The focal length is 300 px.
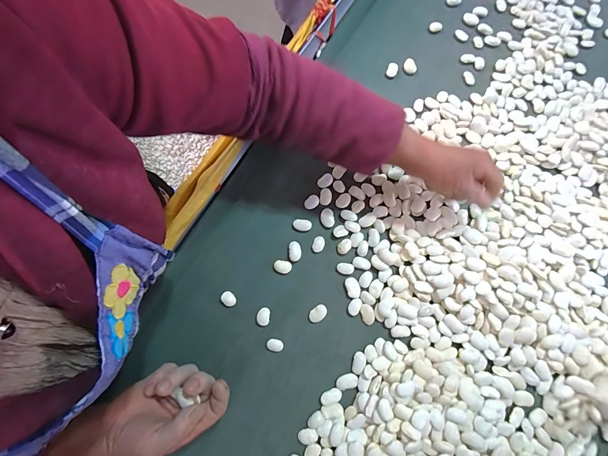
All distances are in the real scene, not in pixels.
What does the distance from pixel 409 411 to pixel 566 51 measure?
598 millimetres

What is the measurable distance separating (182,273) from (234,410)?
180 mm

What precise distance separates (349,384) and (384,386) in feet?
0.140

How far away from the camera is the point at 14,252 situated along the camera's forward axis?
16.6cm

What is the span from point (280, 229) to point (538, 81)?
1.537 ft

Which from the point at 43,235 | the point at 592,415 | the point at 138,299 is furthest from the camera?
the point at 592,415

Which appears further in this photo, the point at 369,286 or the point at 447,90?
the point at 447,90

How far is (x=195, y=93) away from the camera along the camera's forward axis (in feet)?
0.781

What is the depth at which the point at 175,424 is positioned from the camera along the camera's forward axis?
0.925 ft

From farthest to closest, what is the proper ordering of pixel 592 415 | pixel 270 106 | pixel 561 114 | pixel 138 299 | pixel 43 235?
pixel 561 114
pixel 592 415
pixel 270 106
pixel 138 299
pixel 43 235

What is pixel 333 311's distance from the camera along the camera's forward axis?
397mm

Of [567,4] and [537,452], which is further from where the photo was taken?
[567,4]

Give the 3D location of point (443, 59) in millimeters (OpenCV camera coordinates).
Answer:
(222, -268, 483)

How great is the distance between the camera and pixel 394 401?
360 mm

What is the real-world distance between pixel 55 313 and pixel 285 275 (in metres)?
0.242

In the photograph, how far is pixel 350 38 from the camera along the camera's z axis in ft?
1.593

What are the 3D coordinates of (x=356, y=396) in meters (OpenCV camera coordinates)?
(0.065, 0.208, 0.375)

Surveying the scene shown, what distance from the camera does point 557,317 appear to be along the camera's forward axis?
38.3 centimetres

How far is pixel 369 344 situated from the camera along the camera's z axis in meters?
0.390

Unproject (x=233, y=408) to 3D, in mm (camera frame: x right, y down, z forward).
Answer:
(-85, 219, 368)

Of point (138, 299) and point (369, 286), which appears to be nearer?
point (138, 299)

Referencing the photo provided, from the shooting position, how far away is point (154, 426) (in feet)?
0.944

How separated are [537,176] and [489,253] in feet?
0.487
